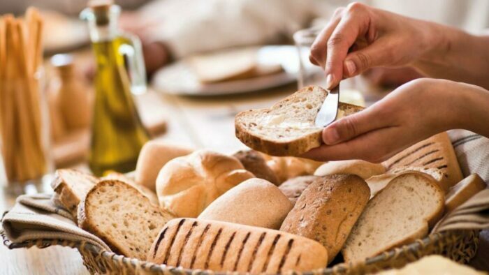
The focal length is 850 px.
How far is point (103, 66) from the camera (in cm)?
109.1
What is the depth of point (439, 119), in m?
0.716
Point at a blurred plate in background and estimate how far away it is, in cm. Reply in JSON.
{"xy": [195, 87], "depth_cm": 142.5}
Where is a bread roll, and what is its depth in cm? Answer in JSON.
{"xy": [234, 248], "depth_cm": 71.5}
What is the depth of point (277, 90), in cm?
139.9
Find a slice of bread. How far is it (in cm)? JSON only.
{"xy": [286, 123], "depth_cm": 80.7}
